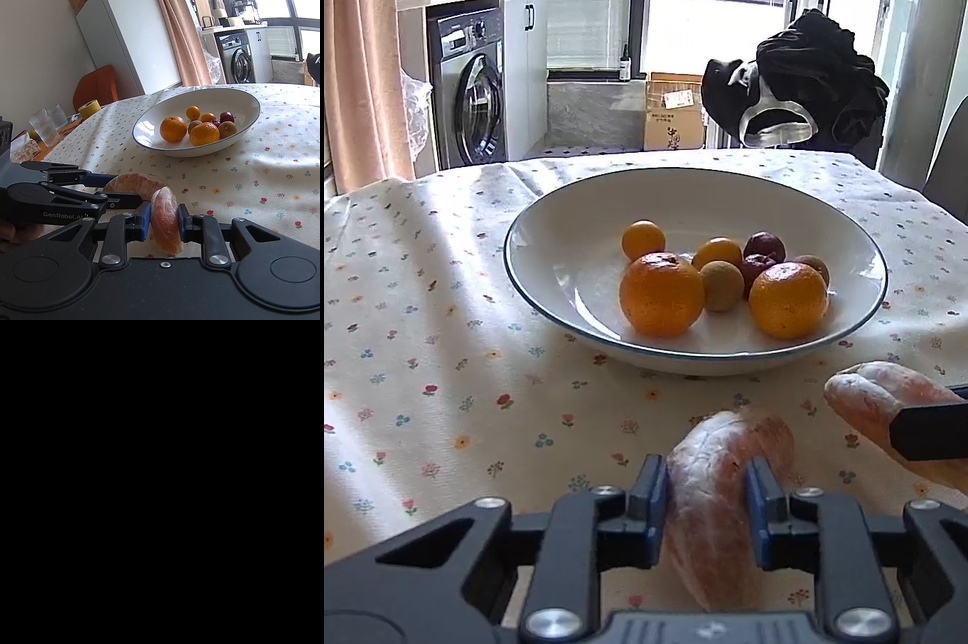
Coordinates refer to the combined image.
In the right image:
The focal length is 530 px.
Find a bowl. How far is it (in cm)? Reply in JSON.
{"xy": [865, 296], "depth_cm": 26.3}
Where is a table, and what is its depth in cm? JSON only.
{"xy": [360, 381], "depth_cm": 21.9}
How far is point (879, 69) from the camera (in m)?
1.390
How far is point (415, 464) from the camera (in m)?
0.189
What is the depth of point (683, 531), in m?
0.134
